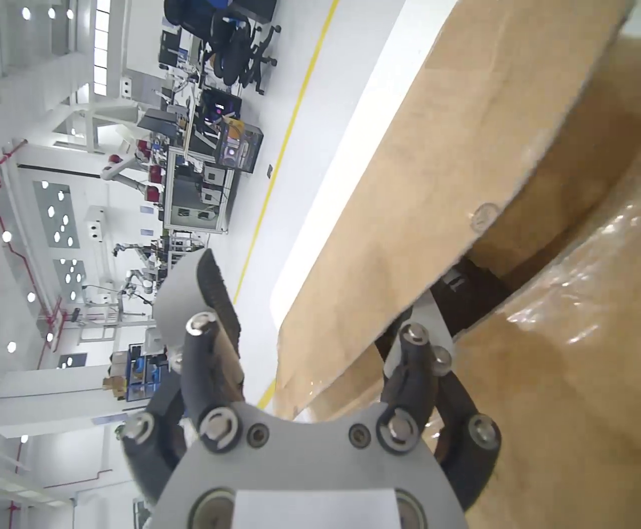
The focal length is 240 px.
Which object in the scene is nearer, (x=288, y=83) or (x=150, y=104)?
(x=288, y=83)

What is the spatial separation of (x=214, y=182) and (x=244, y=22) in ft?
5.622

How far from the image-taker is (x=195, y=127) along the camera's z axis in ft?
8.544

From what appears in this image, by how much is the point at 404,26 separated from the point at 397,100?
0.116m

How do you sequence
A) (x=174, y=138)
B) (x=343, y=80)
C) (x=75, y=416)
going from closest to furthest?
(x=343, y=80)
(x=174, y=138)
(x=75, y=416)

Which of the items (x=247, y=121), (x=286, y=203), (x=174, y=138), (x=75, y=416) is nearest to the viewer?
(x=286, y=203)

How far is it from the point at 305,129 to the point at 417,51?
5.500ft

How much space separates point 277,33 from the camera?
2.413 meters

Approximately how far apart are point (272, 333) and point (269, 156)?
171.8cm

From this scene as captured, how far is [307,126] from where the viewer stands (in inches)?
70.50

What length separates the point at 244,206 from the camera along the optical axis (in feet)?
9.786

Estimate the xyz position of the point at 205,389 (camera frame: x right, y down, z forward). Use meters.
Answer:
(-0.032, 0.036, 0.069)

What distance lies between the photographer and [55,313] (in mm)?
5804

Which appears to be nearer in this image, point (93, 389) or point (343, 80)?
point (343, 80)

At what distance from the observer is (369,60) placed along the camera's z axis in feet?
4.153

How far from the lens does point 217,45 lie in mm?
2363

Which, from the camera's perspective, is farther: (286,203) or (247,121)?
(247,121)

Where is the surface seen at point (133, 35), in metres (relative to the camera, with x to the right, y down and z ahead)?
(-4.068, -5.242, 4.878)

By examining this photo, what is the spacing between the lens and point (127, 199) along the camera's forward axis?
6273 millimetres

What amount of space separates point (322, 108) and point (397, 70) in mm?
1502

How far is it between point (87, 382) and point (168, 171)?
213.24 inches

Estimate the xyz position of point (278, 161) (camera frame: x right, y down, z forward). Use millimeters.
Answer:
(-306, -963, 2187)

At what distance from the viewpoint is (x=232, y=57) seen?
240.1 cm
